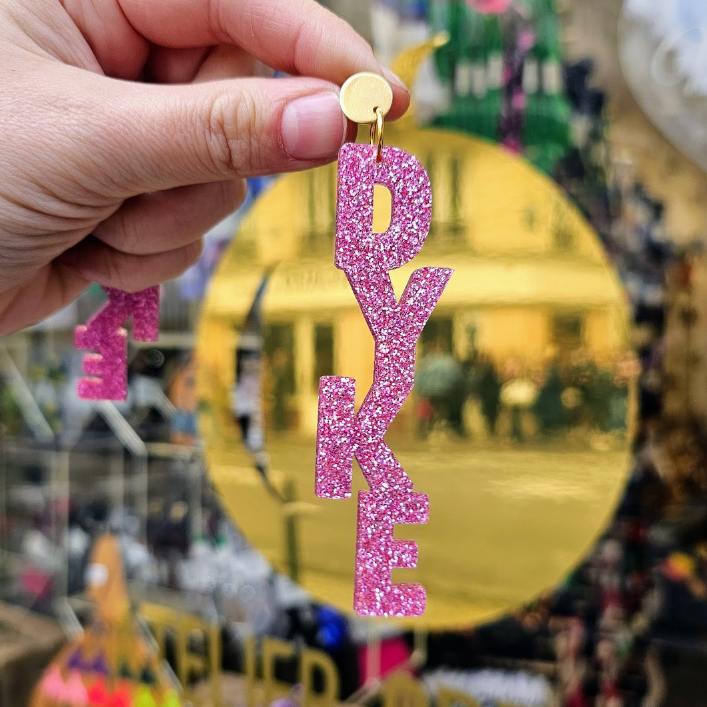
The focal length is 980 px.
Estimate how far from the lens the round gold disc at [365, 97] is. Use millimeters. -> roughly 185 mm
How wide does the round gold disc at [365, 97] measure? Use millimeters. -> roughly 10 mm
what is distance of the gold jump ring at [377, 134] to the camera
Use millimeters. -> roughly 188 mm
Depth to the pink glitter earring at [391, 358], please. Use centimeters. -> roughly 19.0 cm
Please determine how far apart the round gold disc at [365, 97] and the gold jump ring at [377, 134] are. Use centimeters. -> roughly 0.7 cm
